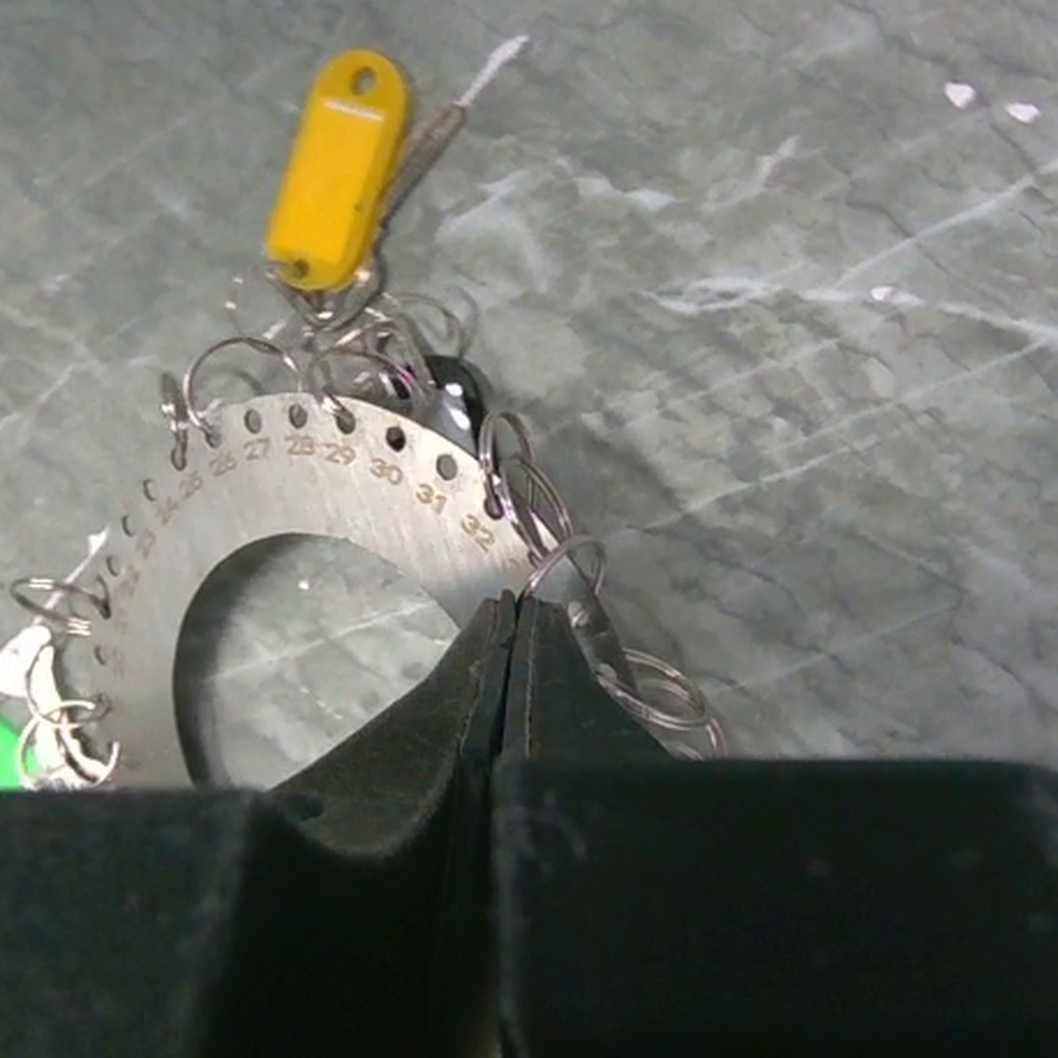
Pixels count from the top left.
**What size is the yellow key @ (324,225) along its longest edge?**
48 mm.

